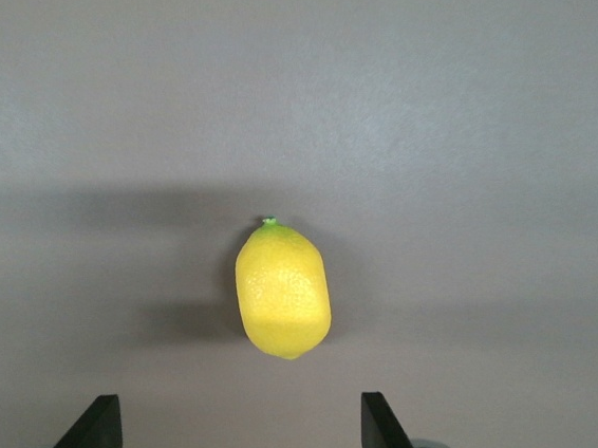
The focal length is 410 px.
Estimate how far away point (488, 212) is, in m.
0.281
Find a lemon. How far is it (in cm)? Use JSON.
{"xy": [281, 284], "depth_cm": 23.7}
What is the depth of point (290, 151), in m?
0.277
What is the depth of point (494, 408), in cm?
31.0
